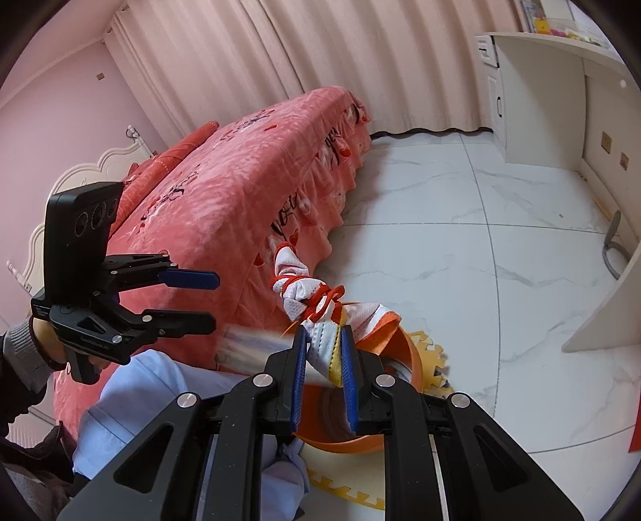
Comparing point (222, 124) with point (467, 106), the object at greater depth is point (222, 124).
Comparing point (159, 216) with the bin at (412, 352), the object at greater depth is point (159, 216).
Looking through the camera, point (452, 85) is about 40.1 in away.
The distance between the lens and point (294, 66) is 45.8 in.
